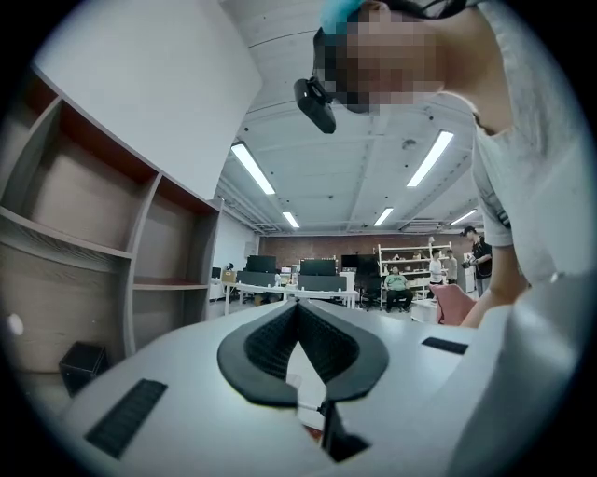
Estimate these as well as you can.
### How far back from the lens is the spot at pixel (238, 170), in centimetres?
around 249.6 centimetres

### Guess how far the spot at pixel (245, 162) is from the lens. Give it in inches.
around 69.3 inches

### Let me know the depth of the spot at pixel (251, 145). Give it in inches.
around 76.8 inches

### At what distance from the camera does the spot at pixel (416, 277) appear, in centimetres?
around 364.0 centimetres

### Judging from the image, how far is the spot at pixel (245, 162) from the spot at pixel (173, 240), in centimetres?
around 169.8 centimetres

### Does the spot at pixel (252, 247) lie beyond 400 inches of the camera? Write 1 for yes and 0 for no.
0

